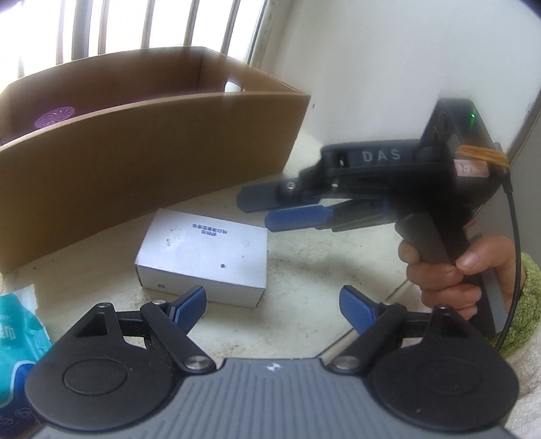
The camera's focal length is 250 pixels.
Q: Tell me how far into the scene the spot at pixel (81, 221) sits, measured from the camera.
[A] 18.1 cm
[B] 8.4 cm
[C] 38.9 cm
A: A
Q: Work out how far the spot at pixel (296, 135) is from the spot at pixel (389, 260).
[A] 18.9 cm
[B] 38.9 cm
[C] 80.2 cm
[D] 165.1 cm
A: A
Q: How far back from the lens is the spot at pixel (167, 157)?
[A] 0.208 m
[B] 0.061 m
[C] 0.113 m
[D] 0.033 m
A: A
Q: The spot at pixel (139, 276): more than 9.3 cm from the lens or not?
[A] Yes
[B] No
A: A
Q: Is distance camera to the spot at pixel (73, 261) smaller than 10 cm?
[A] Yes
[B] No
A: B
